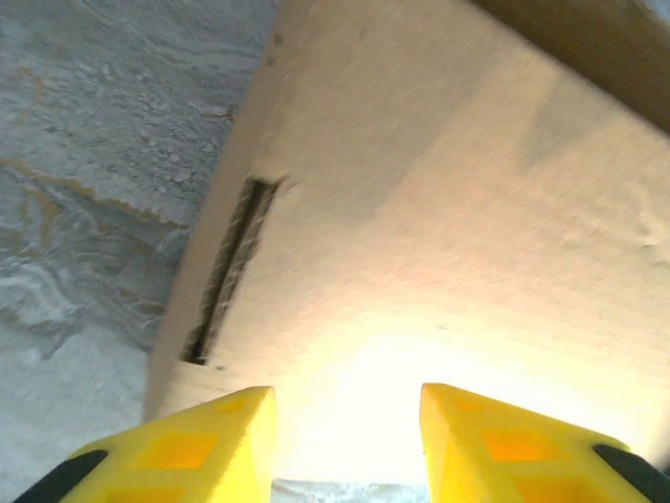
From where this photo was taken, how far away is the point at (68, 157) (inches)? Roughly is fine.

6 in

From the point at (128, 409), how far is the point at (68, 157) (inches)? Roughly is fine.

4 in

Which object has the greater depth, the point at (437, 481) or the point at (128, 409)?

the point at (128, 409)

Is it the point at (268, 454) or the point at (148, 321) that's closer to the camera?

the point at (268, 454)

how far the point at (455, 431) from the point at (148, 321)
[inches] Roughly is fine.

6 in

Is the point at (455, 431) out past 6 in from the camera?

no

